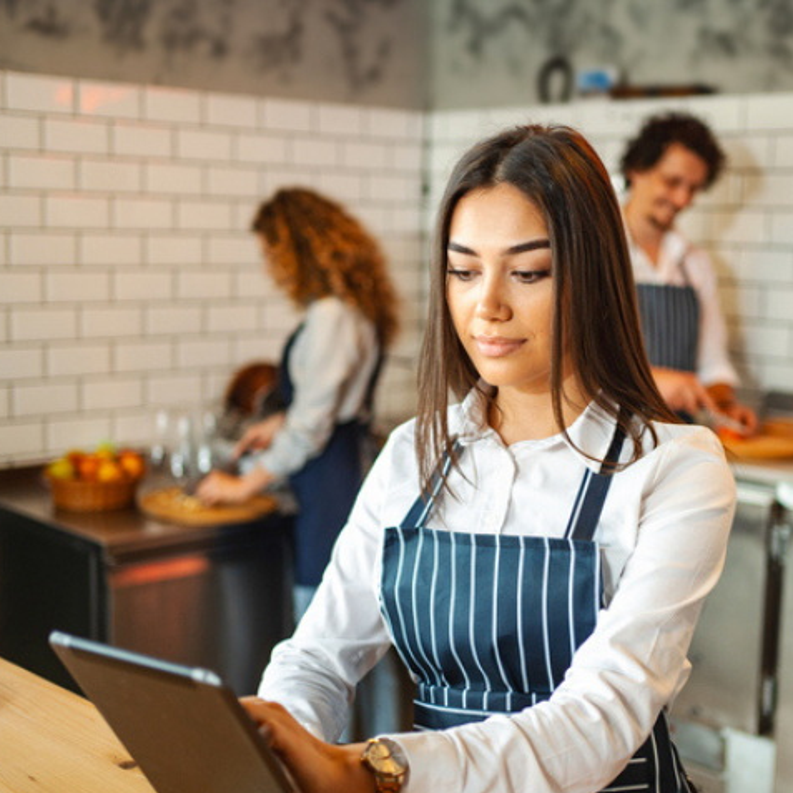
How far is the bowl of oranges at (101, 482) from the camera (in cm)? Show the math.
Edges: (47, 485), (146, 469)
Physical size ~ 28.6 cm
Apparent size = sqrt((146 - 47)**2 + (485 - 469)**2) = 100 px
Focal length ~ 1180 px
Distance = focal length * physical size / apparent size = 1180 * 28.6 / 100 = 337.5 cm
